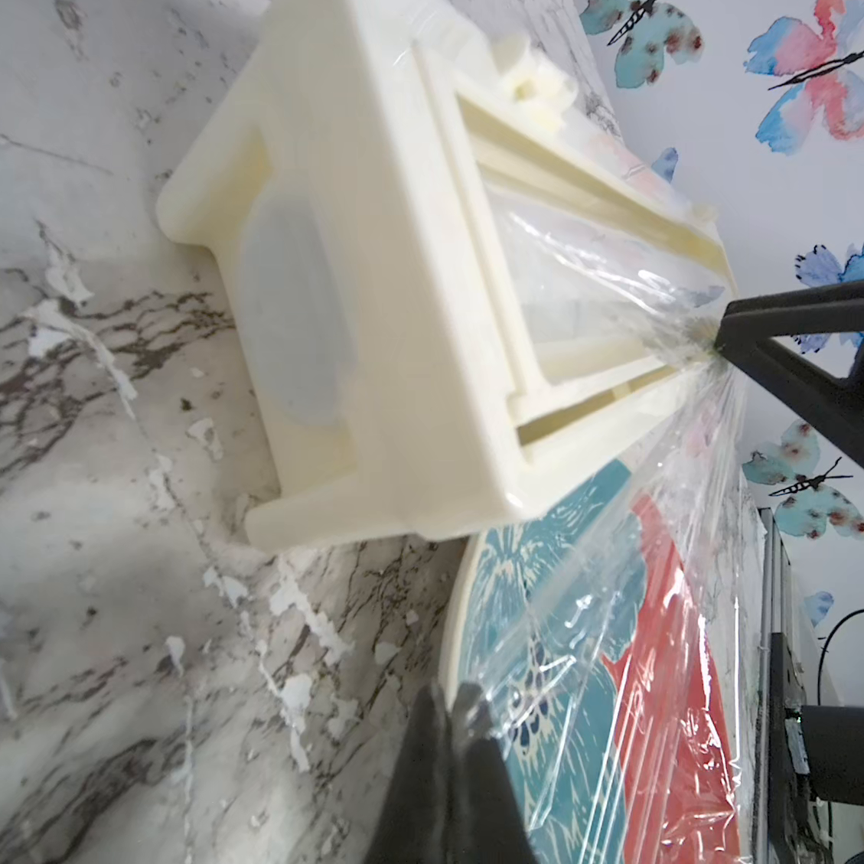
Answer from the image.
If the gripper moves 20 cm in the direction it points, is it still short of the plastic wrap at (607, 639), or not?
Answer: No.
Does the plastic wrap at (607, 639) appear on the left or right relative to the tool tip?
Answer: right
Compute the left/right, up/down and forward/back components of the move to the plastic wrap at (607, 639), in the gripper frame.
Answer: 7.0 cm right / 8.5 cm down / 8.8 cm forward.
